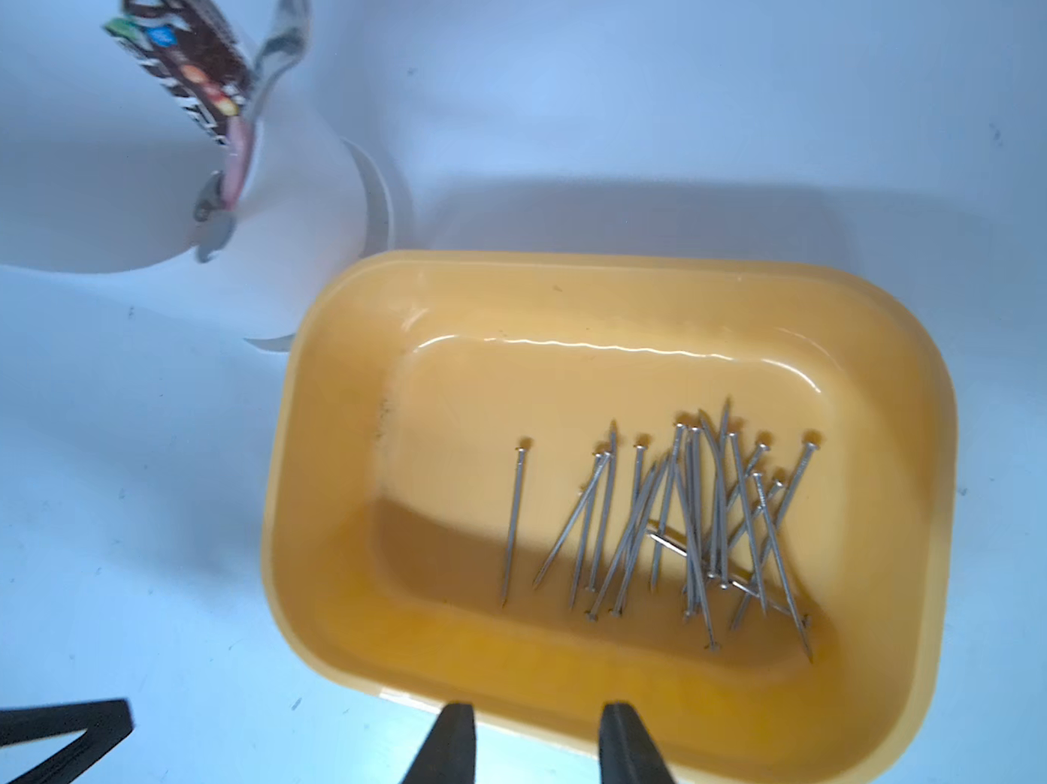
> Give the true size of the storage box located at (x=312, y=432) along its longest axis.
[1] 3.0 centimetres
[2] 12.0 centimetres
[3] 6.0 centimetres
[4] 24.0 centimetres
[4]
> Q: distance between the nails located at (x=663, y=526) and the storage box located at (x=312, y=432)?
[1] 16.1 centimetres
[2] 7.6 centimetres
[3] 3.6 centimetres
[1]
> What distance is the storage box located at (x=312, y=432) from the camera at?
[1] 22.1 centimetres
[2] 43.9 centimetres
[1]
